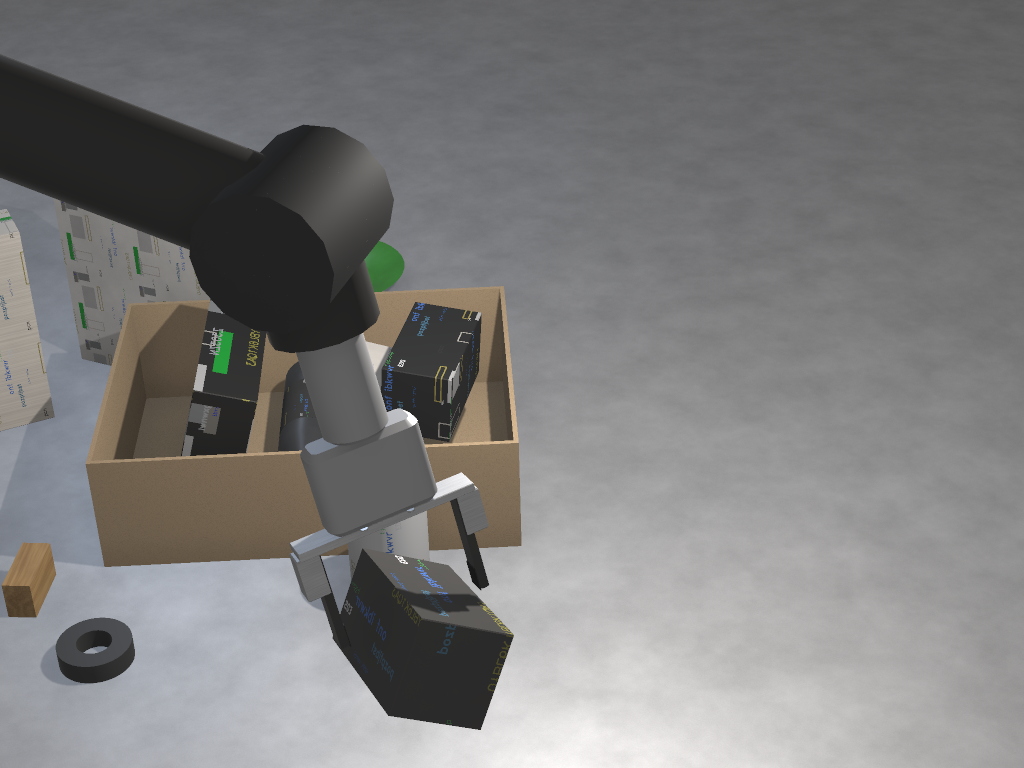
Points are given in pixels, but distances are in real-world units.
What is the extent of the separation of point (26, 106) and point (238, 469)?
62.3 centimetres

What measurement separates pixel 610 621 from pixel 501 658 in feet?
1.447

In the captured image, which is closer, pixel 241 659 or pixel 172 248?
pixel 241 659

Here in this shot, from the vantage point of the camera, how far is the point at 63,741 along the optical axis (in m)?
1.525

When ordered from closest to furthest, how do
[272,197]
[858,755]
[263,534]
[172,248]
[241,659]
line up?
[272,197], [858,755], [241,659], [263,534], [172,248]

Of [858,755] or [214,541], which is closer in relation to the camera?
[858,755]

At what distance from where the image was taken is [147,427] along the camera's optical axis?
6.320 ft

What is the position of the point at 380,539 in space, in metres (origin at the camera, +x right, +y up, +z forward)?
(-0.117, -0.139, 1.609)

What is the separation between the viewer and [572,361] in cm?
202.4

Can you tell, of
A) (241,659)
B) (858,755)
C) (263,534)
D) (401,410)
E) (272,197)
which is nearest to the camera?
(272,197)

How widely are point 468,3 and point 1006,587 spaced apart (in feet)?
5.405

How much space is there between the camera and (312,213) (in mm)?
1076

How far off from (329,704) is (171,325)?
21.44 inches

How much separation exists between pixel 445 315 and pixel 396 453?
631 millimetres

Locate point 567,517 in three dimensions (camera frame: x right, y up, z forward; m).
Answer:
(0.055, -0.131, 1.776)

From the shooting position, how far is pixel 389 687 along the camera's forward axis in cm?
119.8

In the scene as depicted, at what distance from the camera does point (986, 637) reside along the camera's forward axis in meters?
1.608

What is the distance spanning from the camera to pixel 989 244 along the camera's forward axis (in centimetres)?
223.4

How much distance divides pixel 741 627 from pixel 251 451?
0.562 m

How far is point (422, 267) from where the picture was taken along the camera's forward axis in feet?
7.285

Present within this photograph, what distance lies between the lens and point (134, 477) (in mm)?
1674

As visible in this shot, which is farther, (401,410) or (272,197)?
(401,410)

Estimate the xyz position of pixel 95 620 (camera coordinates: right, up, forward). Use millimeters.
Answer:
(-376, -214, 1630)
